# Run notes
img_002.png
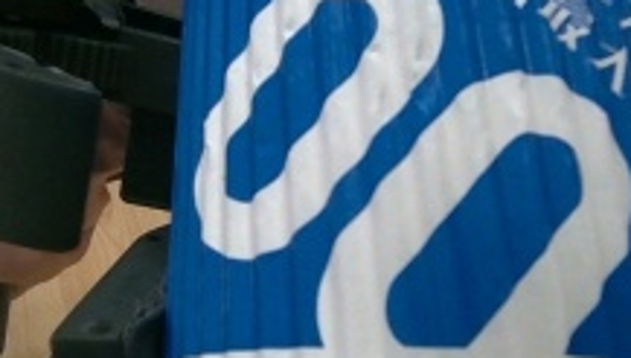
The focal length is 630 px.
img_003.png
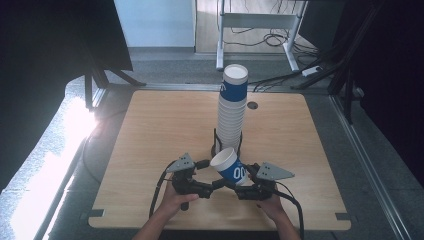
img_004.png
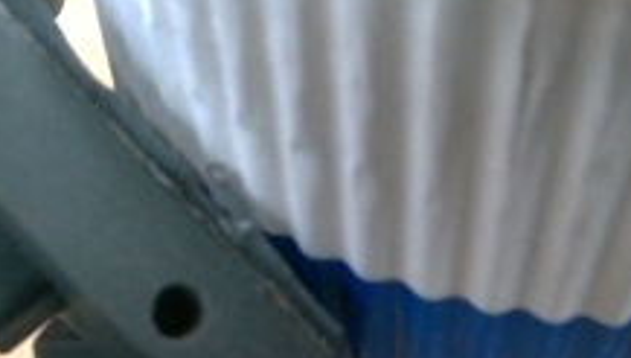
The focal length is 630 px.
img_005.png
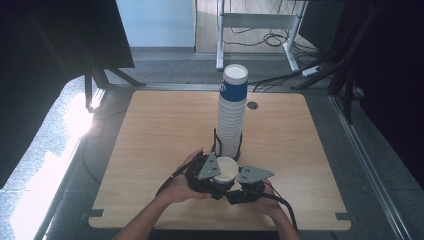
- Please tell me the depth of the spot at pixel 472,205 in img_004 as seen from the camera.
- 44 millimetres.
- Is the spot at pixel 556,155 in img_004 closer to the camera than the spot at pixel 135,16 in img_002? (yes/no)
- Yes.
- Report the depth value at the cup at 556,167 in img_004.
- 41 millimetres.
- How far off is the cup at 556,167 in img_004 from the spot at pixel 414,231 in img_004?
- 11 millimetres.
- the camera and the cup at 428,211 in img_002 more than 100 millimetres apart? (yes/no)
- No.
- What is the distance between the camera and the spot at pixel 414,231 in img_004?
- 46 millimetres.
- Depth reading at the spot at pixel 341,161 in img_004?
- 45 millimetres.
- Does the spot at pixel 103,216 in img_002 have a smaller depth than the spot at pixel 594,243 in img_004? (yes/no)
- No.
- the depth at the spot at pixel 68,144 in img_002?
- 83 millimetres.
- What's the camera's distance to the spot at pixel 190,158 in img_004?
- 51 millimetres.
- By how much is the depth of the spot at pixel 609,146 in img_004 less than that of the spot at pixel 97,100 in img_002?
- 44 millimetres.
